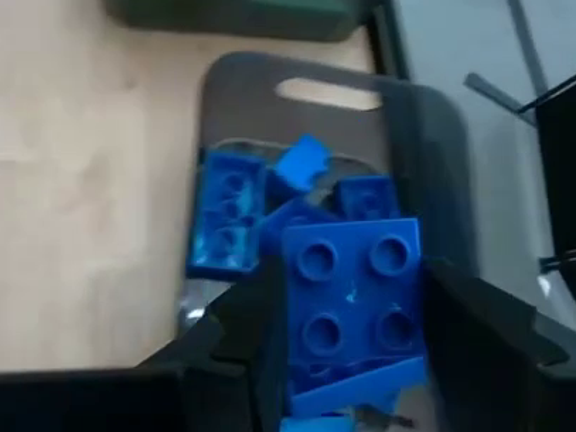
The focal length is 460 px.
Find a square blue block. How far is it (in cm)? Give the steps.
Location: (351, 291)
Edges: (350, 223), (357, 360)
Apparent span = sqrt((357 - 350)^2 + (360 - 223)^2) = 137 px
Real span ≈ 3.0 cm
Distance = focal length * real span / apparent span = 460 * 3.0 / 137 = 10.1 cm
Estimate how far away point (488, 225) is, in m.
1.361
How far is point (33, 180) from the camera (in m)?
0.247
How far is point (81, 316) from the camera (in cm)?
23.5
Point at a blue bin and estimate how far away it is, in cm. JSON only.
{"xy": [310, 87], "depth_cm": 25.0}
